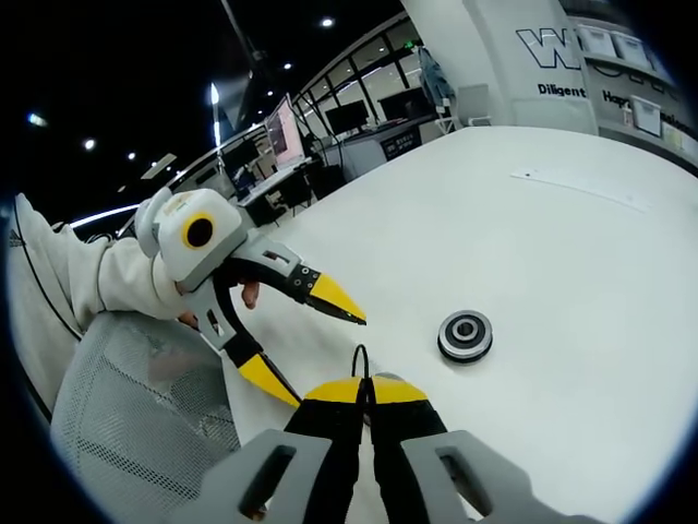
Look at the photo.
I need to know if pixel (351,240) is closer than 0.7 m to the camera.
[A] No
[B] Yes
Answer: B
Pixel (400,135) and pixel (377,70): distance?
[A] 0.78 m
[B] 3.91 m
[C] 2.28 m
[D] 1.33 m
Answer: C
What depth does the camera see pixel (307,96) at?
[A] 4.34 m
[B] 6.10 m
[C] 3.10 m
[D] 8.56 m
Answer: A
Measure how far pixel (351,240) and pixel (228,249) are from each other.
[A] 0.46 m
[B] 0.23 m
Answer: B
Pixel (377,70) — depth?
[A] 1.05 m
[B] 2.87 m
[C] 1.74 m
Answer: B
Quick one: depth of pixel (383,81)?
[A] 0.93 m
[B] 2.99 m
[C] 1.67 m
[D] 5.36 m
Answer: B
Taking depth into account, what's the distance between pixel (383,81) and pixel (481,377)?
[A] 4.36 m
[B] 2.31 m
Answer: A
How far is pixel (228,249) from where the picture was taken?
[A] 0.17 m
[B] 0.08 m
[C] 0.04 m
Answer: A
